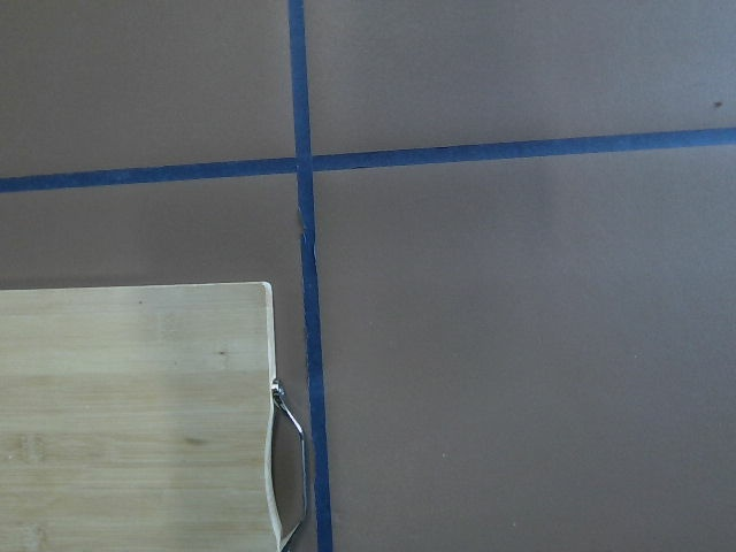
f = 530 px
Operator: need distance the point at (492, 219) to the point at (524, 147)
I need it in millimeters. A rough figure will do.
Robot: 49 mm
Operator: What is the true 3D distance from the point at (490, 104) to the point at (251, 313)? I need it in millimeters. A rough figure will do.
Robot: 199 mm
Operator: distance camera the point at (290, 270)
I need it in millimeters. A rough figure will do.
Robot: 342 mm
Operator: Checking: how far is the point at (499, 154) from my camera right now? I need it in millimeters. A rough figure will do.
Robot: 334 mm
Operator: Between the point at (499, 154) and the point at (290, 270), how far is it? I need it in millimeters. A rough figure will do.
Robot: 151 mm
